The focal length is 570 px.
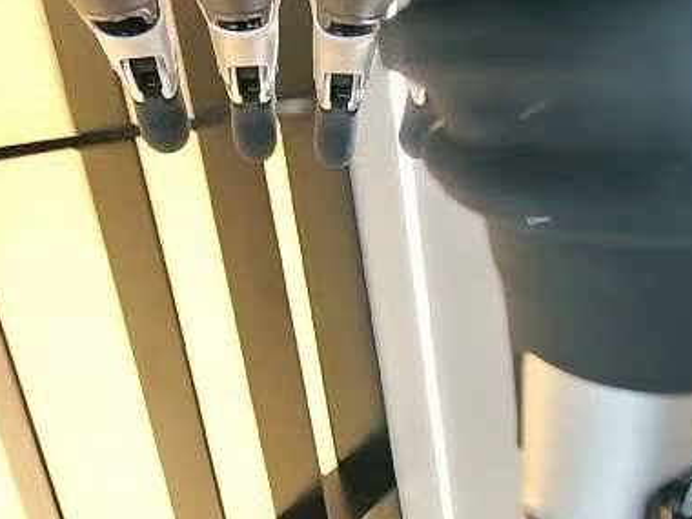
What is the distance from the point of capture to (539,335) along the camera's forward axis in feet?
0.260

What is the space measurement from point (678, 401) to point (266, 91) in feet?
0.454

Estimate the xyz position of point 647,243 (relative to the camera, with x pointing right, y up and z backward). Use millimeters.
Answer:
(33, 2, -67)

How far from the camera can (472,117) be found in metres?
0.069

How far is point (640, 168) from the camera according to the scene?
63 mm

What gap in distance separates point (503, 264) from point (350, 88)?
111 millimetres

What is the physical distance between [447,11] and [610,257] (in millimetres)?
34

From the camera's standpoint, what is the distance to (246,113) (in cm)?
17.9

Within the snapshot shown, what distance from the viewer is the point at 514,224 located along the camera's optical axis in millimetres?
72

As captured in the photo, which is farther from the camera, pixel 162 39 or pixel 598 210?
pixel 162 39

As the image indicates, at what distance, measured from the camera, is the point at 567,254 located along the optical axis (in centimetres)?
7.1

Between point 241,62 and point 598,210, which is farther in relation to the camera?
point 241,62

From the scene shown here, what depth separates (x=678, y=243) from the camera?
6.6 centimetres

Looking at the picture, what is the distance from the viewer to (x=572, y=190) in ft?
0.217

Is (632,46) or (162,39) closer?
(632,46)

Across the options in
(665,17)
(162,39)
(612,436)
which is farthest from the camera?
(162,39)

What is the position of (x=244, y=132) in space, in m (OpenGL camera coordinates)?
(-0.033, 0.041, -0.182)

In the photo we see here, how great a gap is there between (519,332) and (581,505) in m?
0.030

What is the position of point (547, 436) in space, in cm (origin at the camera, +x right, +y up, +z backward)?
(2.9, -2.6, -8.7)

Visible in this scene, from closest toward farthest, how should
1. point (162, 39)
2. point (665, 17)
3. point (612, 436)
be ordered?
1. point (665, 17)
2. point (612, 436)
3. point (162, 39)

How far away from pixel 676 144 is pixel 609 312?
2.1cm

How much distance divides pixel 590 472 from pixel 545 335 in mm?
24

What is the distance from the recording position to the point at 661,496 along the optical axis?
0.085m
